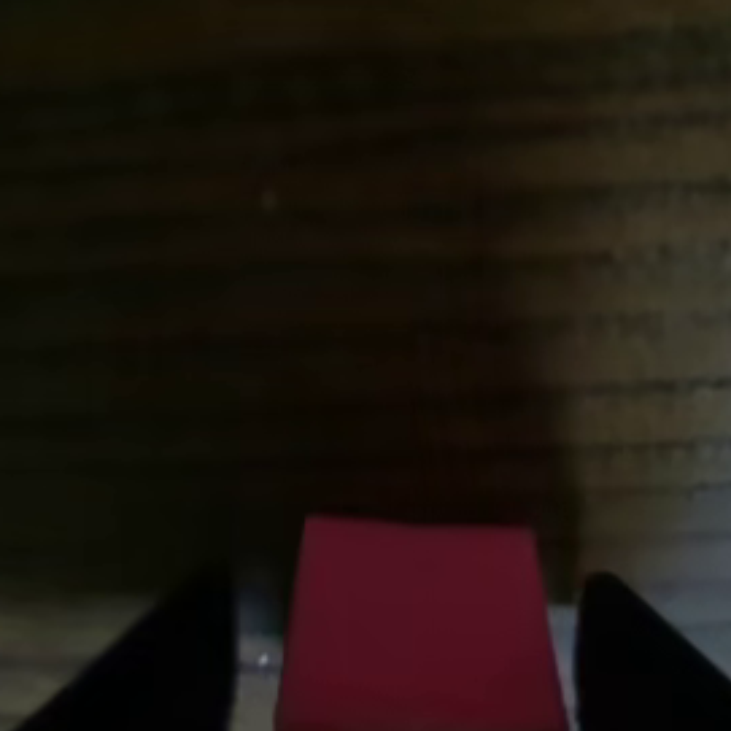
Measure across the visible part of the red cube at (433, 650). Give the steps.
Real size ≈ 2.5 cm
Endpoints: (287, 650), (551, 650)
Size in pixels = 551 - 287 = 264 px
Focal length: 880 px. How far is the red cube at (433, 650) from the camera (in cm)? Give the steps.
Depth = focal length × real size / size in pixels = 880 × 2.5 / 264 = 8.3 cm
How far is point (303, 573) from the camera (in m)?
0.089
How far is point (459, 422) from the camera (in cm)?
9.2
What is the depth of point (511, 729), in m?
0.074
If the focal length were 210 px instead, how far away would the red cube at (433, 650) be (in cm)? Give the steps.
Depth = focal length × real size / size in pixels = 210 × 2.5 / 264 = 2.0 cm
